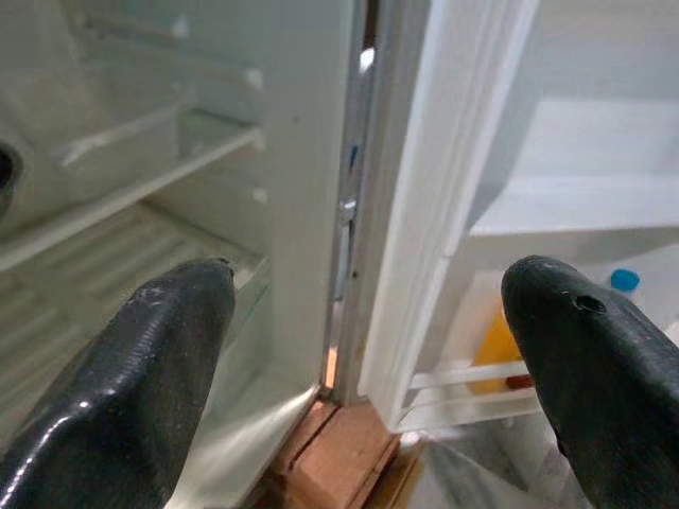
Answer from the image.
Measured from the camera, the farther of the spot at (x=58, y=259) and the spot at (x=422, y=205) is the spot at (x=58, y=259).
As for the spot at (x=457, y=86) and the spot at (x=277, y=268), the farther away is the spot at (x=277, y=268).
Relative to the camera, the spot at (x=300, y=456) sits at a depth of 62.2 cm.
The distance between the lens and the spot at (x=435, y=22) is 30.1 cm.
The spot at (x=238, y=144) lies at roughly 40.7 cm from the camera.
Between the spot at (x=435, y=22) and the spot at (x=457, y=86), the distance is 4.8 cm.
